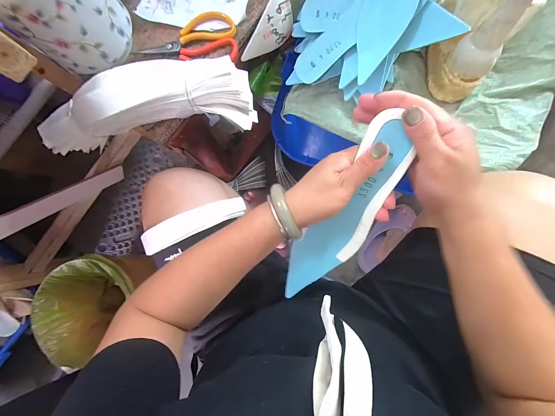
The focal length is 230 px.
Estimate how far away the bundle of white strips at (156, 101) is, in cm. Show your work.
Edges: (37, 127), (252, 97)
True span ≈ 36.9 cm
Apparent span = √((252 - 37)² + (127 - 97)²) = 217 px
Distance from the camera = focal length × true span / apparent span = 230 × 36.9 / 217 = 39.1 cm
